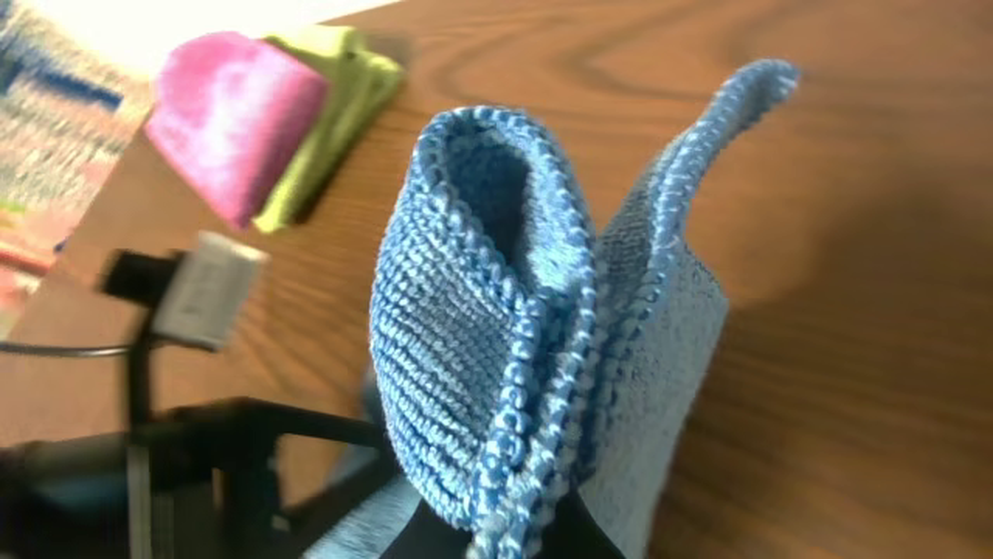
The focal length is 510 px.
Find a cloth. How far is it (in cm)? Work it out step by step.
Pixel: (233, 118)
Edge pixels: (186, 180), (269, 45)
Size in pixels = √((269 − 186)² + (180 − 45)²) = 158 px
Actual size ≈ 12.3 cm
Distance from the camera = focal length × actual size / size in pixels = 510 × 12.3 / 158 = 39.7 cm
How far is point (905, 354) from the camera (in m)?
0.17
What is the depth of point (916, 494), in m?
0.15
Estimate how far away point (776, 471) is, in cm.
17.2
